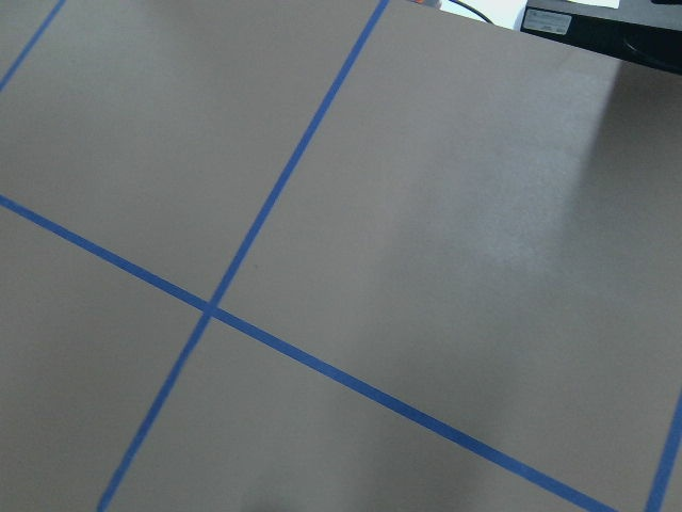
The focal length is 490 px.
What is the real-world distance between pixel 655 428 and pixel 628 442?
0.97 inches

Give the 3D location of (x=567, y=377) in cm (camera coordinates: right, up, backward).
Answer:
(19.0, -10.3, -41.3)

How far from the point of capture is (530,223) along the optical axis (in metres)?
0.459

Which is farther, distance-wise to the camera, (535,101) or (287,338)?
(535,101)

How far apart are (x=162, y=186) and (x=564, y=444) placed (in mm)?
460

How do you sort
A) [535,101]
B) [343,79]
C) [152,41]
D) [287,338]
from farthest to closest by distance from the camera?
1. [152,41]
2. [343,79]
3. [535,101]
4. [287,338]

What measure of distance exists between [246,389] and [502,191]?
1.002 feet

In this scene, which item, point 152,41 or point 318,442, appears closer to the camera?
point 318,442

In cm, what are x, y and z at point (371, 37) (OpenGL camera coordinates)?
(3.4, 24.3, -55.2)

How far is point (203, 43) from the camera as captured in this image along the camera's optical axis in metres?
0.587

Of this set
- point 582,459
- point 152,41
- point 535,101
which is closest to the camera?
point 582,459

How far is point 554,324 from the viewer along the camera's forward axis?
0.428 metres

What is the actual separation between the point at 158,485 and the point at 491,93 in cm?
49.6

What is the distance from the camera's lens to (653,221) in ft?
1.445

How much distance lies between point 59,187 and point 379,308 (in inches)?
15.36

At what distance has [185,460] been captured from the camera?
0.443 meters

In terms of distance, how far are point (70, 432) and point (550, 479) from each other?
431 millimetres

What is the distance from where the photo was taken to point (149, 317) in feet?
1.608

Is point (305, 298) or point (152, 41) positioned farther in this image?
point (152, 41)

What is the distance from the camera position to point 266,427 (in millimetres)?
440

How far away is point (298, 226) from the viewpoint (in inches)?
19.54

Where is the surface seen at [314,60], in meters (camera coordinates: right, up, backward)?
(-0.030, 0.219, -0.556)

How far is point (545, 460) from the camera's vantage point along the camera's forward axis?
0.396 m
